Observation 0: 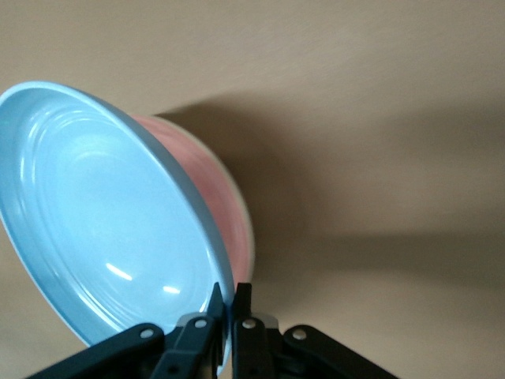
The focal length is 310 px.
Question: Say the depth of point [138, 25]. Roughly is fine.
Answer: around 236mm

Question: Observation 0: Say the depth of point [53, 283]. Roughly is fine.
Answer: around 221mm

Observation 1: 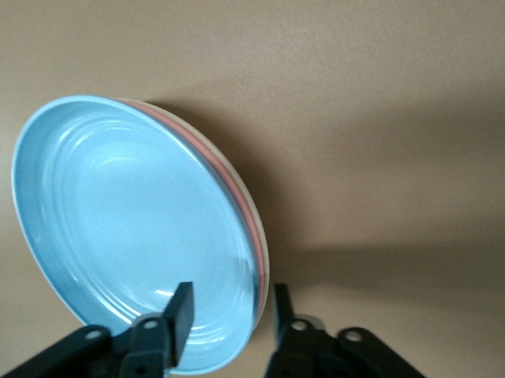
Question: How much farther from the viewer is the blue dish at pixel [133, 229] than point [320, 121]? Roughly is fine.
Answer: around 48mm

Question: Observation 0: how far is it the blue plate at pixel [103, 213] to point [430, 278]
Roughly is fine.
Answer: around 220mm

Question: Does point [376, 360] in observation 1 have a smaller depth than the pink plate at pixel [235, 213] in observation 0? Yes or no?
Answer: yes

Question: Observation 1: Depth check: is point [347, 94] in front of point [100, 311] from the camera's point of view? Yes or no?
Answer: yes

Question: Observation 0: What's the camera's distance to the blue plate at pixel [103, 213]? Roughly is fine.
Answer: around 188mm

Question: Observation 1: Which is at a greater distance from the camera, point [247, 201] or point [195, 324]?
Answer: point [195, 324]

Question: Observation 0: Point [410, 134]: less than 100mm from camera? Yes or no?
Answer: no

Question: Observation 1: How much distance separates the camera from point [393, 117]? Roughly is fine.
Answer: around 154mm

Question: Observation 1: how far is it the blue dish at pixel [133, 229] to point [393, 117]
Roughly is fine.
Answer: around 179mm

